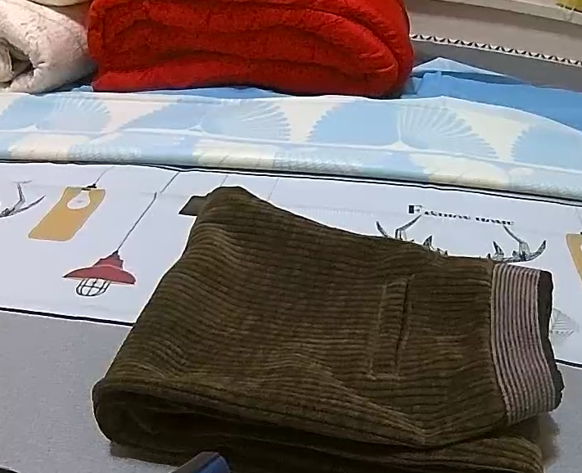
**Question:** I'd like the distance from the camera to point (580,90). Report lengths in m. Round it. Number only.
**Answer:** 1.17

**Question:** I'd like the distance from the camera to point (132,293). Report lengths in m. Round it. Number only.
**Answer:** 0.58

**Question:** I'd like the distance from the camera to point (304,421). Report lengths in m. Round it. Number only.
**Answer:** 0.36

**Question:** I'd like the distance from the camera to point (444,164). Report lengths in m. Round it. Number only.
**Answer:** 0.81

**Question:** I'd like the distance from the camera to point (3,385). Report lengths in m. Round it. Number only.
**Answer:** 0.47

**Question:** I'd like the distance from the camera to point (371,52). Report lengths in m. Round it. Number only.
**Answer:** 0.98

